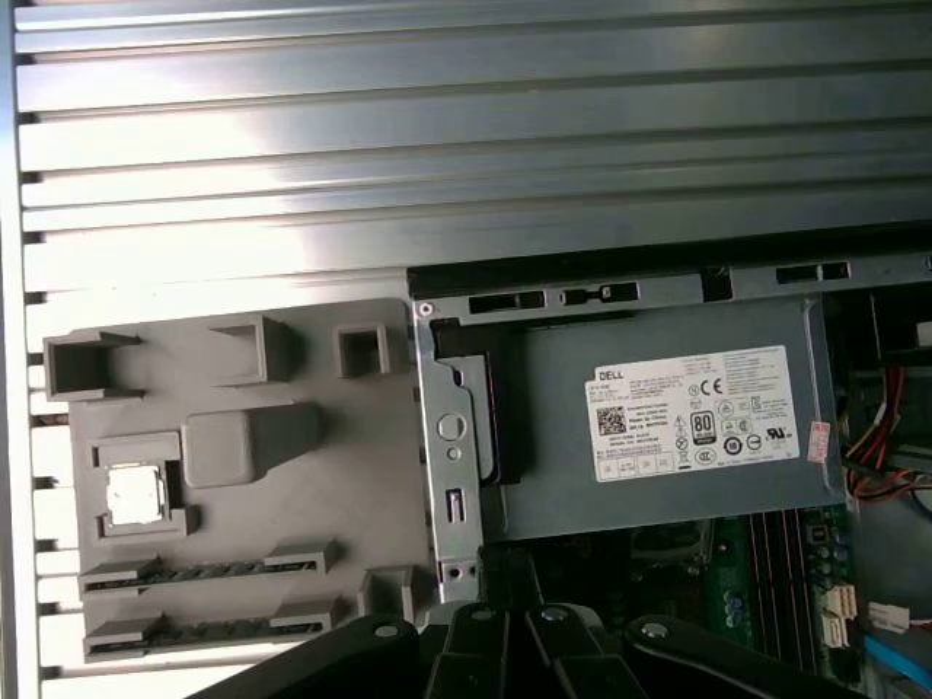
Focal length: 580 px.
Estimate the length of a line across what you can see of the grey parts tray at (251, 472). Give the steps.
Real span ≈ 19.3 cm
Edge pixels: (224, 316), (259, 638)
Apparent span = sqrt((259 - 224)^2 + (638 - 316)^2) = 324 px
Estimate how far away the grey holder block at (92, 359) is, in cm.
33.1
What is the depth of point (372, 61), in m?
0.381
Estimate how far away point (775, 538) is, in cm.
34.8
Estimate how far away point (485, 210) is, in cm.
37.8
